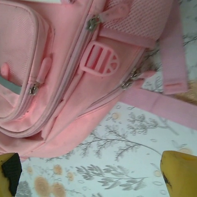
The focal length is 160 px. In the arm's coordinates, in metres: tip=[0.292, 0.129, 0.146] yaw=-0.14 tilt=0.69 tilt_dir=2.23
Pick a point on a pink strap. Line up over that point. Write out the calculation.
Pink strap: at (169, 107)
Going straight down, the gripper lands at: (141, 126)
Offset right in the picture ≈ 0.033 m
Offset up in the picture ≈ 0.027 m
Picture right, in the arm's axes = (cos(yaw), sin(yaw)) = (cos(-0.14), sin(-0.14)) = (0.990, -0.140)
Picture up, in the arm's axes = (-sin(yaw), cos(yaw)) = (0.140, 0.990)
Move = offset right · picture right + offset up · picture up = 0.033 · (0.990, -0.140) + 0.027 · (0.140, 0.990) = (0.036, 0.022) m
Target = tip + move = (0.292, 0.129) + (0.036, 0.022) = (0.328, 0.151) m
Length of the move = √(0.036² + 0.022²) = 0.042 m
Lined up before the move (within 0.02 m)? 0.042 ≥ 0.02, so no
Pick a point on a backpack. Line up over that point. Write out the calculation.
Backpack: at (38, 74)
Going straight down, the gripper lands at: (141, 126)
Offset right in the picture ≈ -0.090 m
Offset up in the picture ≈ 0.065 m
Picture right, in the arm's axes = (cos(yaw), sin(yaw)) = (cos(-0.14), sin(-0.14)) = (0.990, -0.140)
Picture up, in the arm's axes = (-sin(yaw), cos(yaw)) = (0.140, 0.990)
Move = offset right · picture right + offset up · picture up = -0.090 · (0.990, -0.140) + 0.065 · (0.140, 0.990) = (-0.080, 0.077) m
Target = tip + move = (0.292, 0.129) + (-0.080, 0.077) = (0.212, 0.206) m
Length of the move = √((-0.080)² + 0.077²) = 0.111 m
Lined up before the move (within 0.02 m)? 0.111 ≥ 0.02, so no
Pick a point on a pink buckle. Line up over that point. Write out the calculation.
Pink buckle: at (99, 59)
Going straight down, the gripper lands at: (141, 126)
Offset right in the picture ≈ -0.027 m
Offset up in the picture ≈ 0.078 m
Picture right, in the arm's axes = (cos(yaw), sin(yaw)) = (cos(-0.14), sin(-0.14)) = (0.990, -0.140)
Picture up, in the arm's axes = (-sin(yaw), cos(yaw)) = (0.140, 0.990)
Move = offset right · picture right + offset up · picture up = -0.027 · (0.990, -0.140) + 0.078 · (0.140, 0.990) = (-0.016, 0.081) m
Target = tip + move = (0.292, 0.129) + (-0.016, 0.081) = (0.276, 0.210) m
Length of the move = √((-0.016)² + 0.081²) = 0.083 m
Lined up before the move (within 0.02 m)? 0.083 ≥ 0.02, so no
